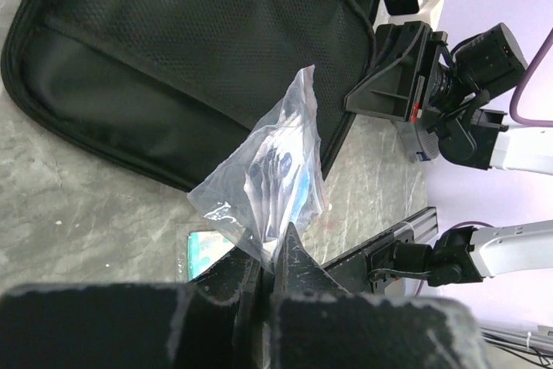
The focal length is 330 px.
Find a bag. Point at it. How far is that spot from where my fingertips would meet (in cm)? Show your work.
Where the fingertips would meet: pixel (276, 226), depth ≈ 14.9 cm
Bag: pixel (150, 79), depth ≈ 22.8 cm
Ahead = object depth - fingertip depth = 22.8 - 14.9 = 7.9 cm
Right of the fingertips ≈ -9.0 cm
Down from the fingertips ≈ -9.2 cm
Straight-line distance = √(ahead² + right² + down²) = √(7.9² + (-9.0)² + (-9.2)²) = 15.1 cm
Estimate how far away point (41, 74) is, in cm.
19.4
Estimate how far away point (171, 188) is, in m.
0.279
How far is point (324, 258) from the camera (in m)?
0.452
